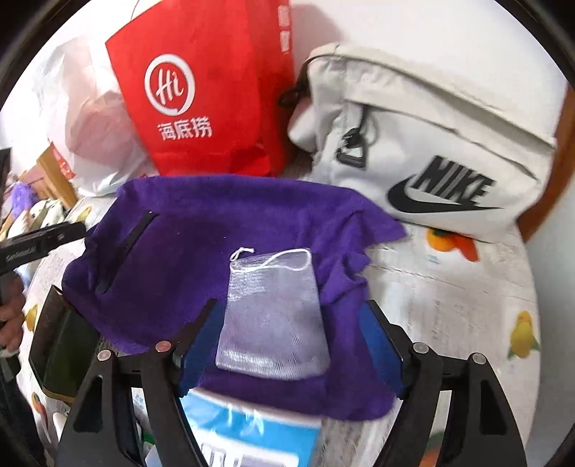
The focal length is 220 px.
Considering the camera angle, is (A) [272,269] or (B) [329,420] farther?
(A) [272,269]

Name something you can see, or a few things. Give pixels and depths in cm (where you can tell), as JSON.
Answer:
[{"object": "white mesh drawstring pouch", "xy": [273, 316]}, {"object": "black box", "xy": [61, 348]}, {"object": "grey Nike bag", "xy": [424, 155], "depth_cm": 16.6}, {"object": "blue box", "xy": [244, 431], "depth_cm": 8.7}]

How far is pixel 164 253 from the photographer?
22.8 centimetres

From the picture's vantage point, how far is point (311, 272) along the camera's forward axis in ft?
0.614

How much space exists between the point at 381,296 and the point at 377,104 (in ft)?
0.583

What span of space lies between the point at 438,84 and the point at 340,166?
0.136 metres

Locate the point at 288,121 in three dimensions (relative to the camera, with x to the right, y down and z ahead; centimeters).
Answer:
(-0.4, -16.1, 25.8)

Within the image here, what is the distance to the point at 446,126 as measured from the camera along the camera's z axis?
0.144m

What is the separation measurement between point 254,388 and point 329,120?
9.88 inches

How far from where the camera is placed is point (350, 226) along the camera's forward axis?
195mm

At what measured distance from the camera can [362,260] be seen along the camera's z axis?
16.9 cm

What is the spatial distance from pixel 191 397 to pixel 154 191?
27.3 cm

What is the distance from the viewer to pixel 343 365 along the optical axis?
138 millimetres

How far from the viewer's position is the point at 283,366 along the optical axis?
0.150 metres

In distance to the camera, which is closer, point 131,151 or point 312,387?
point 312,387

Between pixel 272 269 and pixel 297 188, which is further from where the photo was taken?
pixel 297 188

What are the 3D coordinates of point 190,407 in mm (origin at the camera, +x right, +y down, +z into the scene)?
(-60, 97, 94)

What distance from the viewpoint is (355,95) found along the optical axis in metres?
0.165
